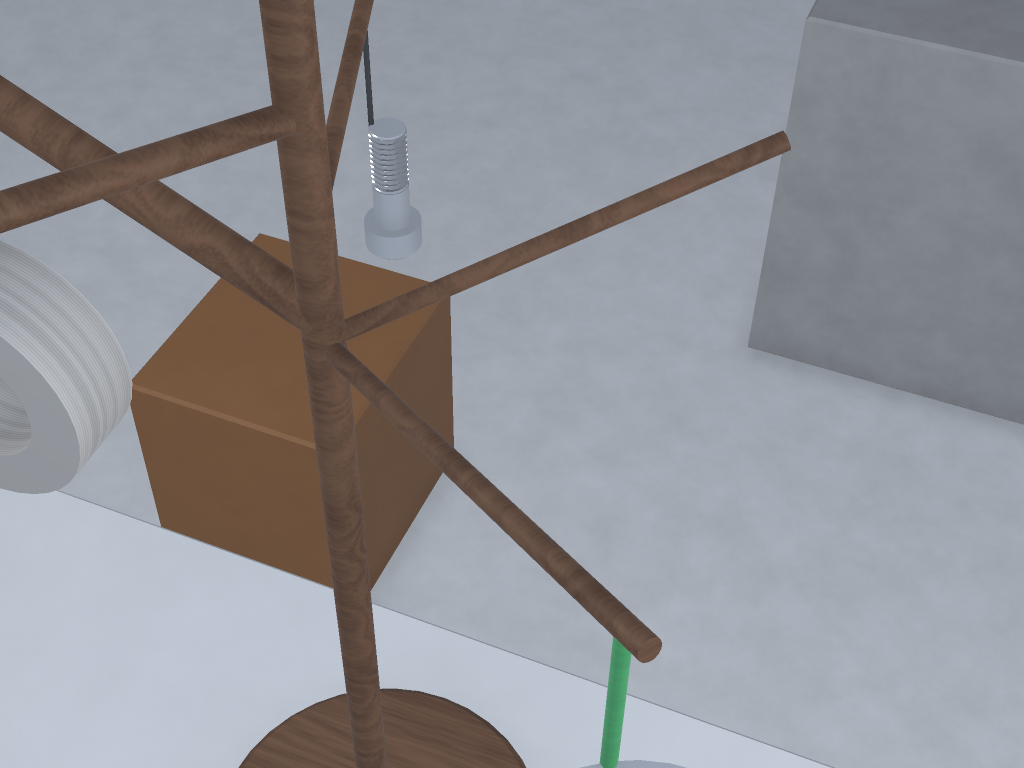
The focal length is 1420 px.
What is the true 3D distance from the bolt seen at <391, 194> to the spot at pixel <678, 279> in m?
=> about 1.74 meters
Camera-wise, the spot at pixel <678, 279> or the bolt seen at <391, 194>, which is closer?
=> the bolt seen at <391, 194>
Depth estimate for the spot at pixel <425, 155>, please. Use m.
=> about 2.37 meters
